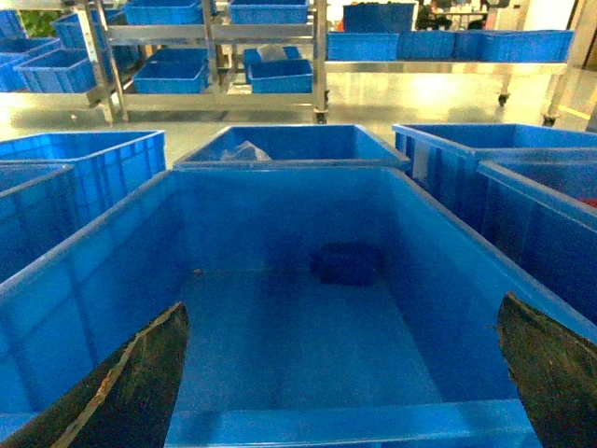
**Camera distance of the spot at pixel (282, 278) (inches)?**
About 21.4 inches

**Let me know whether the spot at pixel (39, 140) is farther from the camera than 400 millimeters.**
Yes

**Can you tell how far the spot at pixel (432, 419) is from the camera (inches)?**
About 5.9 inches

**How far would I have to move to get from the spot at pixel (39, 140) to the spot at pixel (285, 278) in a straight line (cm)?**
About 81.4 centimeters

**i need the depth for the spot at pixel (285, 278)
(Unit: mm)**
About 544 millimeters

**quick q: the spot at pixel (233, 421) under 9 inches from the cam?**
Yes

